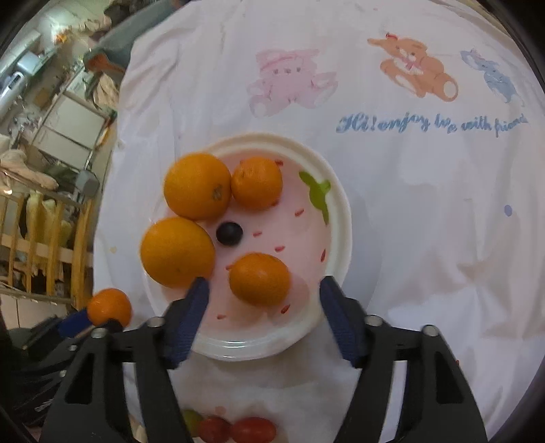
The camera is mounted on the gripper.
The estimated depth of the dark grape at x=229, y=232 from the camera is 17.7cm.
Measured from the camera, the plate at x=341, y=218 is 13.4cm away.
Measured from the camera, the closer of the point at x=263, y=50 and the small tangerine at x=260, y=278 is the small tangerine at x=260, y=278.
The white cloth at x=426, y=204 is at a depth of 12.1cm.
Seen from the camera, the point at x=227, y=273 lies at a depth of 18.0cm.
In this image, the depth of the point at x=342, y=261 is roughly 12.5cm.
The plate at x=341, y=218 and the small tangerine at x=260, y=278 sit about 6.7cm from each other.
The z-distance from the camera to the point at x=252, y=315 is 15.6cm.
